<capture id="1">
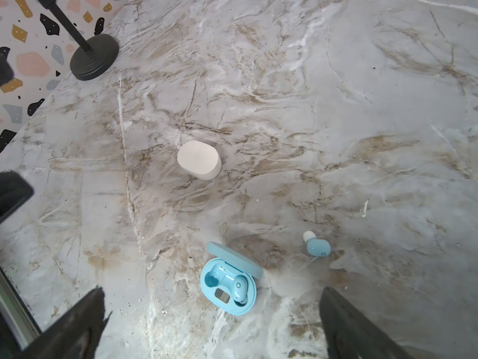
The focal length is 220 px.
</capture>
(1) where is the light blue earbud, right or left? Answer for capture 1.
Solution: right
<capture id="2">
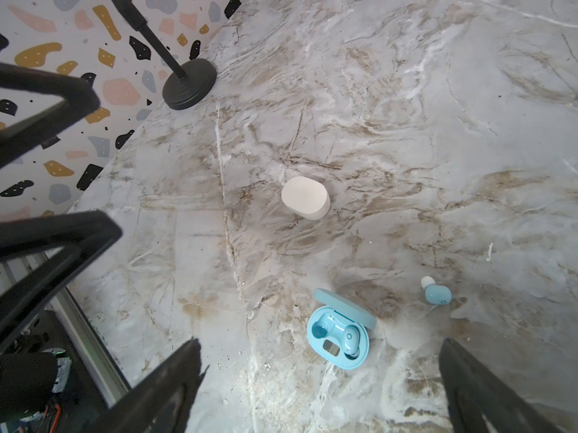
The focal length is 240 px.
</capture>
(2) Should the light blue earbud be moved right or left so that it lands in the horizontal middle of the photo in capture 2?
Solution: left
